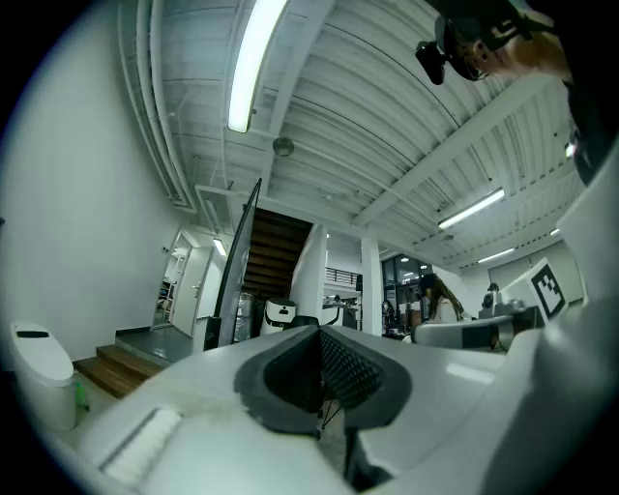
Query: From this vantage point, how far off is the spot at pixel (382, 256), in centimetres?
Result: 408.1 cm
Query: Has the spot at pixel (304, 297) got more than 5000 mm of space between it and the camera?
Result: no
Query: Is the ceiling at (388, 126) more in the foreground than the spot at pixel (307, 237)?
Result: yes
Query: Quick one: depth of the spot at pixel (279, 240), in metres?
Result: 2.925 m
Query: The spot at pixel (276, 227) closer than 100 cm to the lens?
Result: no
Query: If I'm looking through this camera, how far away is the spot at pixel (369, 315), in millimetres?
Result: 2129 mm
